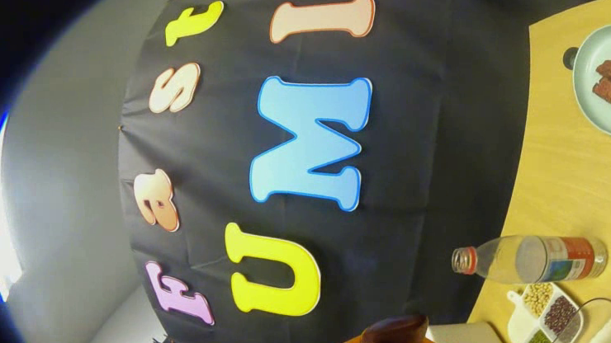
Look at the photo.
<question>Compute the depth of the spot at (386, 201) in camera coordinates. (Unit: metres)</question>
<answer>Estimated at 0.584 m.</answer>
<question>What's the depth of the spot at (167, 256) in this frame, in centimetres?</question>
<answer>It's roughly 85.1 cm from the lens.</answer>
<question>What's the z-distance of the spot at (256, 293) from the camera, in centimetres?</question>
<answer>The depth is 71.7 cm.</answer>
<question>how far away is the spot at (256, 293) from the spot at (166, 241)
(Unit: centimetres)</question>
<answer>Somewhere around 40.7 cm.</answer>
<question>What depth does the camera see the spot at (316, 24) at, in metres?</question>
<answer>The spot at (316, 24) sits about 0.598 m away.</answer>
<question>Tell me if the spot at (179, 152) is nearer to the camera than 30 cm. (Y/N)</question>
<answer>N</answer>
